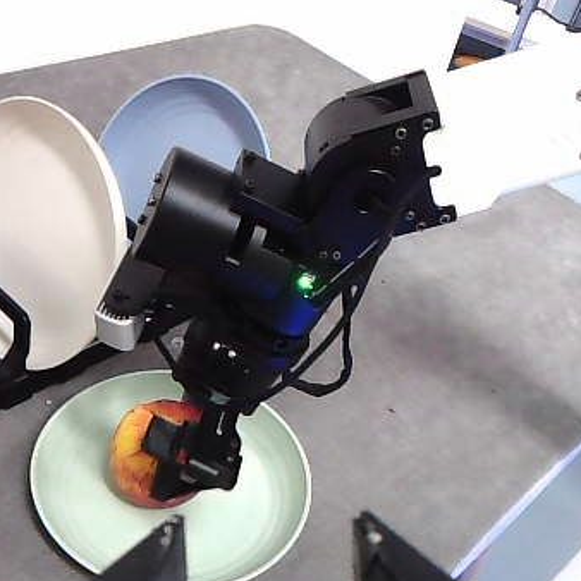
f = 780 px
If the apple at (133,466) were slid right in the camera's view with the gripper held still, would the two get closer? yes
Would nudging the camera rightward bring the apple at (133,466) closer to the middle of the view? no
